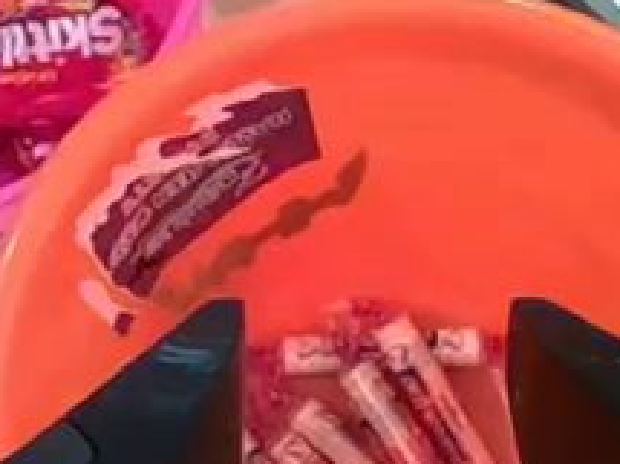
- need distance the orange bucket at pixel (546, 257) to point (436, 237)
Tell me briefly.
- The distance of the orange bucket at pixel (546, 257) from point (436, 237) is about 35 mm.
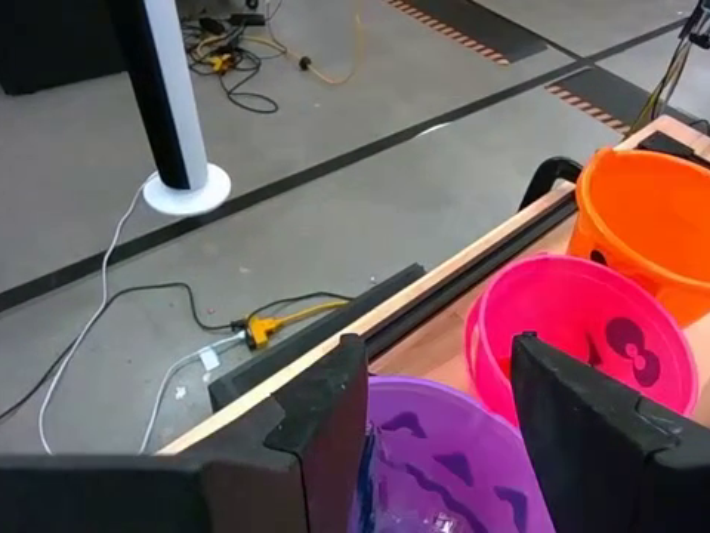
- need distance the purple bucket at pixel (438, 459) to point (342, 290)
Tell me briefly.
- The distance of the purple bucket at pixel (438, 459) from point (342, 290) is about 1219 mm.
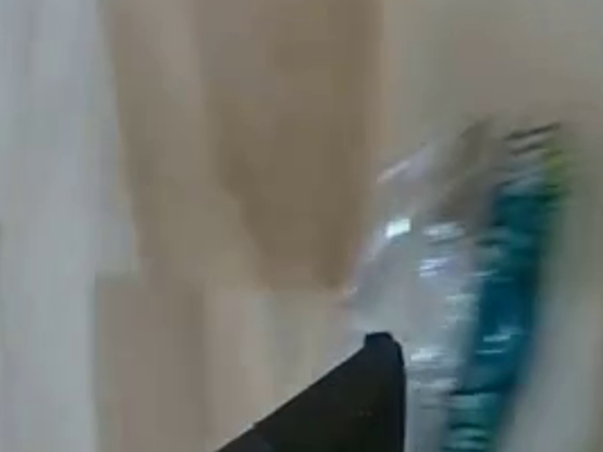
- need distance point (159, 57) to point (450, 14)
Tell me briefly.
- The distance of point (159, 57) from point (450, 14) is about 44 mm.
